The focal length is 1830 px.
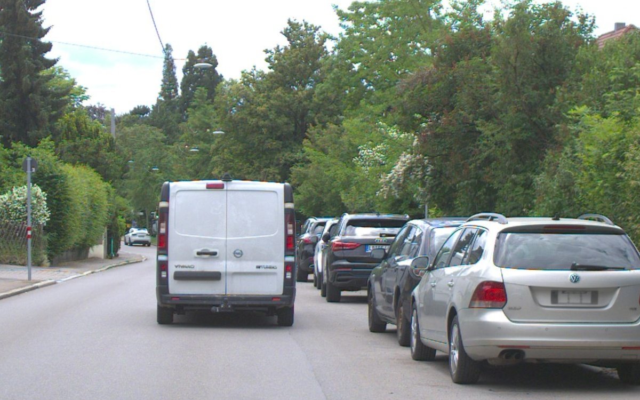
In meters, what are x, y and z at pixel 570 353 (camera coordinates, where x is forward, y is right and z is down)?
(15.17, 2.07, 1.26)

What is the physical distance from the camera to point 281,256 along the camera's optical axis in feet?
76.5

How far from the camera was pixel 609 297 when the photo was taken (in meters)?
15.4

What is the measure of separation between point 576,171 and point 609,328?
57.7ft

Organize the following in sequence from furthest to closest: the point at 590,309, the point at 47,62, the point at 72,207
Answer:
the point at 47,62 > the point at 72,207 > the point at 590,309

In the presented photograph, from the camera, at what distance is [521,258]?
1541cm

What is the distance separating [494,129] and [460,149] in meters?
4.23

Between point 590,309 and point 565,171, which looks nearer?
point 590,309

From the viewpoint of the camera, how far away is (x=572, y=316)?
49.9ft

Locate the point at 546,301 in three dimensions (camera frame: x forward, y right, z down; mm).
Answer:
(15232, 1874, 838)

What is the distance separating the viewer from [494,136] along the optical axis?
38299 mm

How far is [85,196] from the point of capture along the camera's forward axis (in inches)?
2517

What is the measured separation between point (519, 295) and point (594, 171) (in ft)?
58.2

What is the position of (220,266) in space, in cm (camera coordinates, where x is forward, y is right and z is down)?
(2325, -127, 84)

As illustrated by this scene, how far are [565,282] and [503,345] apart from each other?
726mm

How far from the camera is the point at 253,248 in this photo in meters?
23.3

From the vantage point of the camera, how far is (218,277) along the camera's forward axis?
2322cm

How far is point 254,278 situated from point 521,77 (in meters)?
13.0

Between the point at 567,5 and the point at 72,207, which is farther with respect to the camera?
the point at 72,207

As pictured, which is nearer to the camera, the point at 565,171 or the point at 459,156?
the point at 565,171

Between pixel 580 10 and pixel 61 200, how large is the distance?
2787cm

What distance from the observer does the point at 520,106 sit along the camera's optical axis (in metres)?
35.9

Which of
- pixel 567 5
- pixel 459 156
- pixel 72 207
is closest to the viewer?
pixel 567 5
